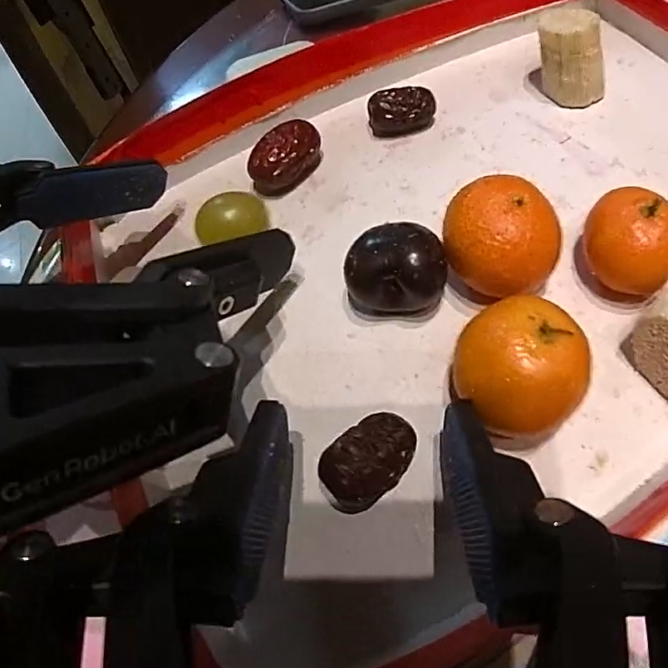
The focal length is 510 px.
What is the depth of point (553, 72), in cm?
19.1
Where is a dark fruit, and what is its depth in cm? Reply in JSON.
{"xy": [393, 262], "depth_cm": 14.1}
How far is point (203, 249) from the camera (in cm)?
12.1
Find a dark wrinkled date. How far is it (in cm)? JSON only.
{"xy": [287, 154], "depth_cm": 18.3}
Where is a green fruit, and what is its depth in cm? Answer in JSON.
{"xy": [232, 214], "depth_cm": 16.3}
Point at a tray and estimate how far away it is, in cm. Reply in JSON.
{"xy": [319, 645], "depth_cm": 10.9}
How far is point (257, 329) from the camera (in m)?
0.162
